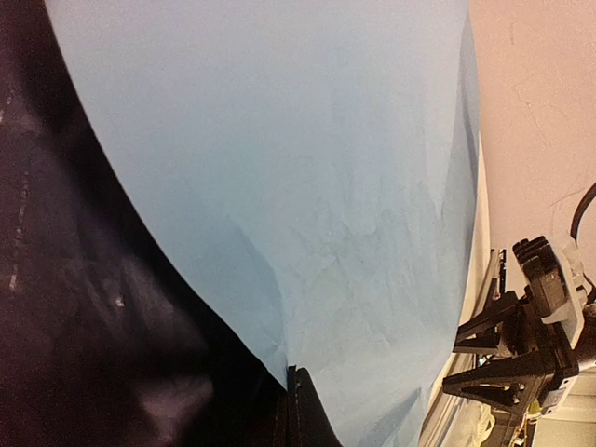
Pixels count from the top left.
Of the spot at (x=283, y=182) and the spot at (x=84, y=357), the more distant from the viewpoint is the spot at (x=283, y=182).
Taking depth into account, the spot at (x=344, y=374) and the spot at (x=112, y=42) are 6.4 inches apart.
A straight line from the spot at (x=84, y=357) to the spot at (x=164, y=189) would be 2.0 inches long.
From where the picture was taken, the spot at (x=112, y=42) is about 2.6 inches away.
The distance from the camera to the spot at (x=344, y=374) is 5.6 inches.
